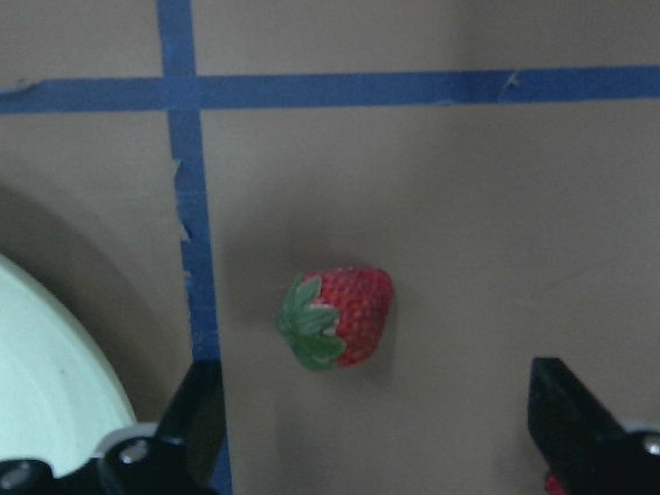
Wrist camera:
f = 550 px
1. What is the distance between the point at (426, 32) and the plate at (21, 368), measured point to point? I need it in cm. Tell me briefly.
About 17.1 centimetres apart.
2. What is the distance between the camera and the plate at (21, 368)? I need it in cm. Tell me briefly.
Somewhere near 18.7 centimetres.
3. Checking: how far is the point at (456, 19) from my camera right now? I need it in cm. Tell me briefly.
That's 16.0 centimetres.
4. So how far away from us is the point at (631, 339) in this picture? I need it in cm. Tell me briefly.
Depth: 19.4 centimetres.
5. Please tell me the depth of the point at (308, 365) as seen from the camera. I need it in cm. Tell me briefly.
16.6 centimetres, roughly.
